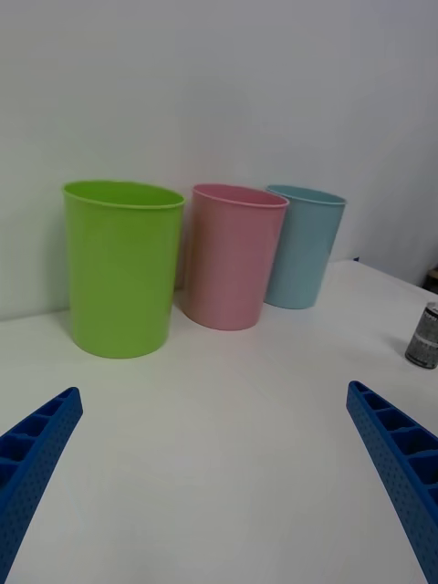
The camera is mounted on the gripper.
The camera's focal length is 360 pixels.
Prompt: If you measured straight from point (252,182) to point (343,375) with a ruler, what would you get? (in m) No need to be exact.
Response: 0.41 meters

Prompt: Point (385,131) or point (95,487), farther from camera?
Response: The farther one is point (385,131).

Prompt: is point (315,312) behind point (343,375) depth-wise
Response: yes

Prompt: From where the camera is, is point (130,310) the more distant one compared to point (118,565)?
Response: yes

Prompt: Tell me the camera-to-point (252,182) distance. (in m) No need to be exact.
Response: Maybe 0.71 meters.

